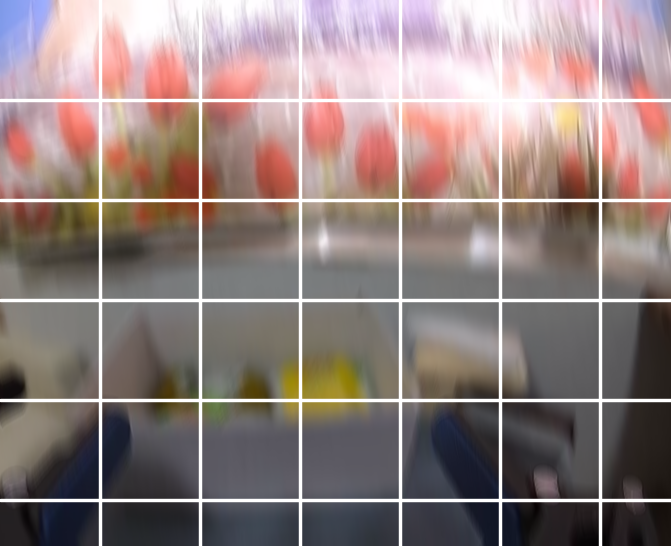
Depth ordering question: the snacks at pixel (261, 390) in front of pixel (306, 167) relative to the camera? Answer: Yep.
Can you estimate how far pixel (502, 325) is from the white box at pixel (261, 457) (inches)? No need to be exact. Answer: 17 in.
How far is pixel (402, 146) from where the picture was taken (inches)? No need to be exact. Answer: 19 in.
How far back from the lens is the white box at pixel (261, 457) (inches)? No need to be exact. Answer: 10 in.
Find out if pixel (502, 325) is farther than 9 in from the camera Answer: Yep.
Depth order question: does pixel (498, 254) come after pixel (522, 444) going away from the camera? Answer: Yep.
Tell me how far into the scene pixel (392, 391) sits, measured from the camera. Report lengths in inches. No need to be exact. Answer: 13 in.
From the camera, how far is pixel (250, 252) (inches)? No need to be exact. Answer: 23 in.
